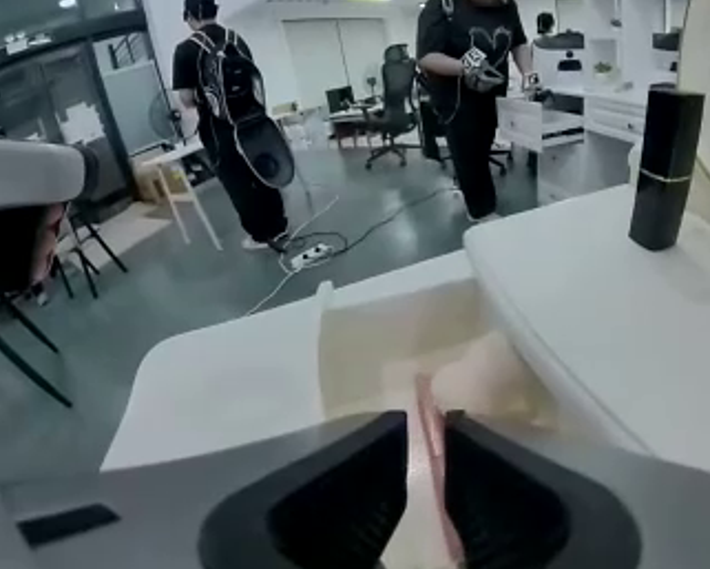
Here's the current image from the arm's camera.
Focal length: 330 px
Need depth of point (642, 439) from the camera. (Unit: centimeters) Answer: 6.8 cm
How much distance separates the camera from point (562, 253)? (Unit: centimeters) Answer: 13.8 cm
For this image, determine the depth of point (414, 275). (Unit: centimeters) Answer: 31.5 cm
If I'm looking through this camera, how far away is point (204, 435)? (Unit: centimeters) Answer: 22.5 cm
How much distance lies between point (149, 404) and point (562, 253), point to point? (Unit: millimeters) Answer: 318 mm
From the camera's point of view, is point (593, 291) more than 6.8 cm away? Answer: yes
